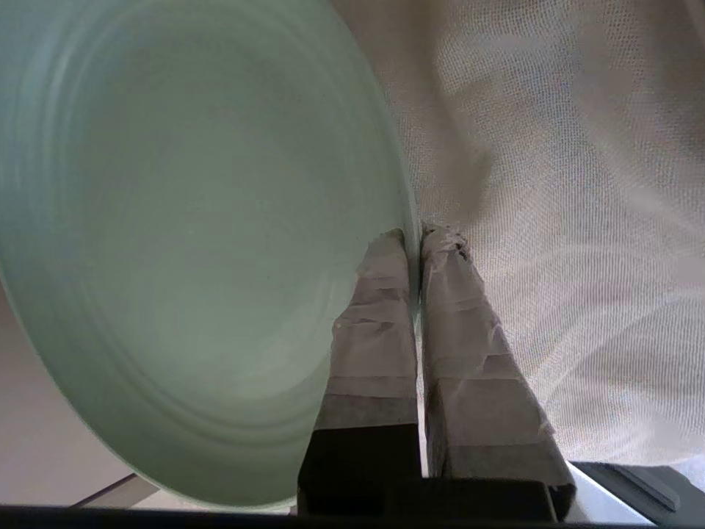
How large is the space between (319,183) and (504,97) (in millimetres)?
67

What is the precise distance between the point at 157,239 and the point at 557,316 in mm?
162

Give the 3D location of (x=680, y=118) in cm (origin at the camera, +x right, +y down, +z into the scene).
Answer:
(7.3, -3.2, 10.1)

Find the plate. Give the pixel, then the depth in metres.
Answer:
(182, 220), 0.198 metres

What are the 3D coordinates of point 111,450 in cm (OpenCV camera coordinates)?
(-10.0, 7.7, 19.9)

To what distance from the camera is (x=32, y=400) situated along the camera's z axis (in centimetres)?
24.9

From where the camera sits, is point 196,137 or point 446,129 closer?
point 446,129

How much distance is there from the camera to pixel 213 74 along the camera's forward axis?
0.556 feet

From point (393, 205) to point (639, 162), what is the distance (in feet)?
0.220

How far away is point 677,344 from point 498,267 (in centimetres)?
5.5

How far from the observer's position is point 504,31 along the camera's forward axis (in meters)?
0.120

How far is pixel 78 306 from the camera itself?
217 millimetres

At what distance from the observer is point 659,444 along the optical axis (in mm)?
152

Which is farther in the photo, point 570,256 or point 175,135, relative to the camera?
point 175,135

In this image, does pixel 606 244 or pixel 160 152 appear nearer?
pixel 606 244

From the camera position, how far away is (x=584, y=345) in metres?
0.142

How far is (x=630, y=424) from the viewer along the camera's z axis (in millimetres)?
151

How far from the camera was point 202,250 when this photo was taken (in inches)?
7.81
